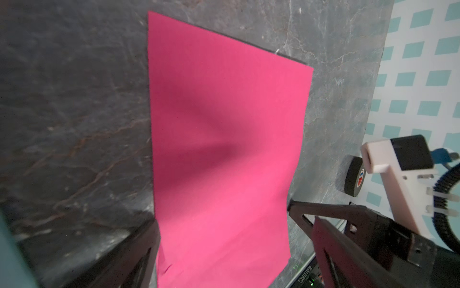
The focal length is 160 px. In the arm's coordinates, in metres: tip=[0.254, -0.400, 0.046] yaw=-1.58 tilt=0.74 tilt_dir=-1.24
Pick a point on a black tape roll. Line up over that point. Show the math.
Black tape roll: at (353, 174)
Going straight down, the gripper lands at: (205, 205)
Error right in the image ≈ 0.362 m
Error up in the image ≈ -0.085 m (as if seen from straight overhead; perspective puts the point's pixel above the landing spot)
Image right, in the arm's axes = (cos(yaw), sin(yaw)) = (cos(-1.58), sin(-1.58)) = (-0.009, -1.000)
Image up, in the arm's axes = (-sin(yaw), cos(yaw)) = (1.000, -0.009)
Move = error right × image right + error up × image up = 0.362 × (-0.009, -1.000) + (-0.085) × (1.000, -0.009) = (-0.088, -0.361) m
Goal = tip + move = (0.254, -0.400) + (-0.088, -0.361) = (0.166, -0.761) m
Length of the move = √((-0.088)² + (-0.361)²) = 0.372 m
Already lined up (within 0.02 m)? 0.372 ≥ 0.02, so no
